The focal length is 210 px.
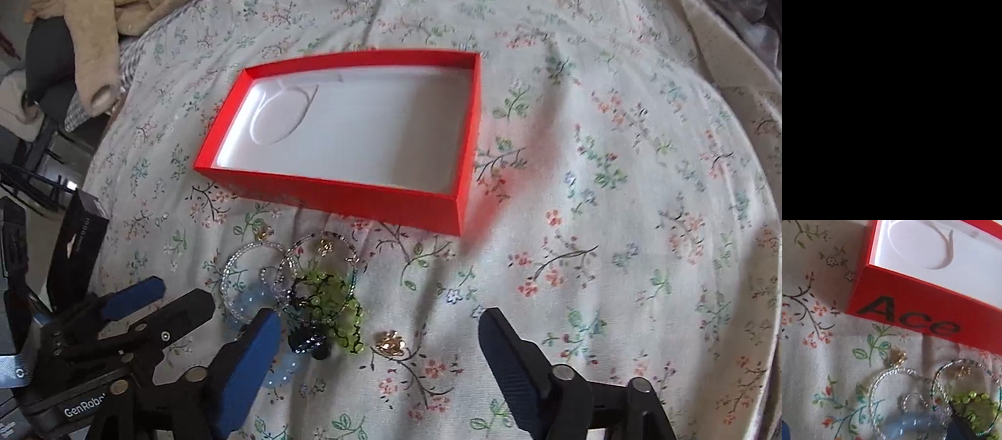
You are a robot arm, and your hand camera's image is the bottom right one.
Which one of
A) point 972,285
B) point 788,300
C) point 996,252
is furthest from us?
point 996,252

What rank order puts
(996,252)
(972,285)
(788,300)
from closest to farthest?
(788,300)
(972,285)
(996,252)

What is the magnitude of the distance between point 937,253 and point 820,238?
0.297ft

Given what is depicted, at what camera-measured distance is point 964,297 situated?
140 millimetres

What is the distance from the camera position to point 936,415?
0.556 feet

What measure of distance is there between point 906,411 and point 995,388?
3.08 inches

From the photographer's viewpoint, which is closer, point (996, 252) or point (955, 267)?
point (955, 267)

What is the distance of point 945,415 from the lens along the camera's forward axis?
0.171 m

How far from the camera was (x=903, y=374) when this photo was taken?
0.564 feet

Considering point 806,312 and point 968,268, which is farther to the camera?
point 968,268

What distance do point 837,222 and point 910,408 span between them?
0.525 ft

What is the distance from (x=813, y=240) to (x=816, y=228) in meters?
0.014

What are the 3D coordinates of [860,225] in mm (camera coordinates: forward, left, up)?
(210, 26, 93)

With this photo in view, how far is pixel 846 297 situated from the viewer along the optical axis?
17.7 centimetres

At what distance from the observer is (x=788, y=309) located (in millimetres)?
152

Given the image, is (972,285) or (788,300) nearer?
(788,300)

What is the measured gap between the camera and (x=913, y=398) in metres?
0.168

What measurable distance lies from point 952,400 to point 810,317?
117 millimetres

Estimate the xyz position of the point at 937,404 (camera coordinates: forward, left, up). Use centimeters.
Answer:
(17.3, -3.3, -5.2)

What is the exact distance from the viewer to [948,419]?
17.0cm

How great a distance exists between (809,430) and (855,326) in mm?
75

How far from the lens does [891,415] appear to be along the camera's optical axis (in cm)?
15.6

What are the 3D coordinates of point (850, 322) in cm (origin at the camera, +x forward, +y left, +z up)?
(17.0, 2.8, 0.5)
